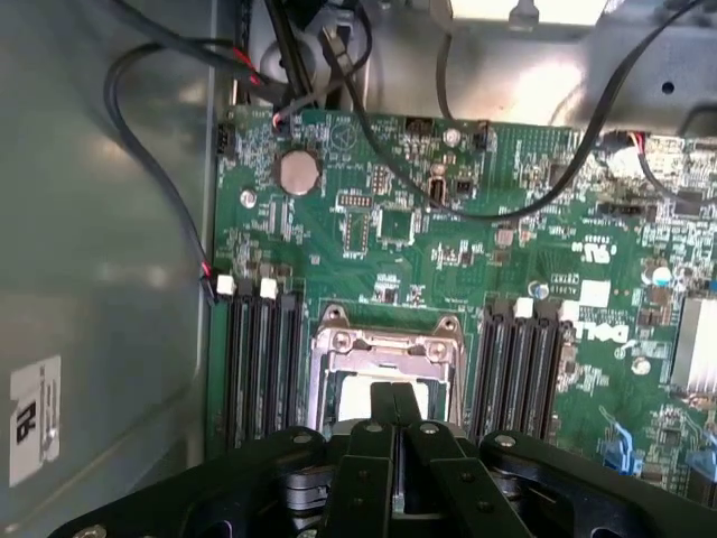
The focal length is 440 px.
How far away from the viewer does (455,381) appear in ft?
0.710

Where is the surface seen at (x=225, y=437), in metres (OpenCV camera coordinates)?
(-0.069, 0.085, 0.229)

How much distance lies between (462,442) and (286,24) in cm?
20.0

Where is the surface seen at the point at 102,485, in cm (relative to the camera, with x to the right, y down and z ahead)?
(-8.8, 7.3, 15.1)

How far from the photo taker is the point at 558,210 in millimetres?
207

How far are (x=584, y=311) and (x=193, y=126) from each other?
7.89 inches

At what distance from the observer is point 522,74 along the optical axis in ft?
0.701

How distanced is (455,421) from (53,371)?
171 millimetres

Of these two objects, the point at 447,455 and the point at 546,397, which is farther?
the point at 546,397

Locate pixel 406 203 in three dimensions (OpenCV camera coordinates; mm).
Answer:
(23, -34, 212)

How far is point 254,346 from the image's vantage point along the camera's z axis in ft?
0.723

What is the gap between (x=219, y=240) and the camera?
0.221 m

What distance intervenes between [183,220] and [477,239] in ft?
0.443

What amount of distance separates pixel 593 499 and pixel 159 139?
0.571 feet

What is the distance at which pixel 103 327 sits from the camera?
143 millimetres

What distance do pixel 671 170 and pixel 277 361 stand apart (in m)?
0.207

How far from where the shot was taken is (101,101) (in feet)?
0.433

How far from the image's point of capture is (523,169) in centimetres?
20.6

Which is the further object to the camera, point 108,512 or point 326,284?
point 326,284

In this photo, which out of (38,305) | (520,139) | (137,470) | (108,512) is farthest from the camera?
(520,139)

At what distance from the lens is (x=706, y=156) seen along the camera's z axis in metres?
0.199

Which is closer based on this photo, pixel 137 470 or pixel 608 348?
pixel 137 470

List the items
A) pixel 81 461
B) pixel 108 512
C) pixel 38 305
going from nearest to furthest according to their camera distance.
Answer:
pixel 108 512 → pixel 38 305 → pixel 81 461
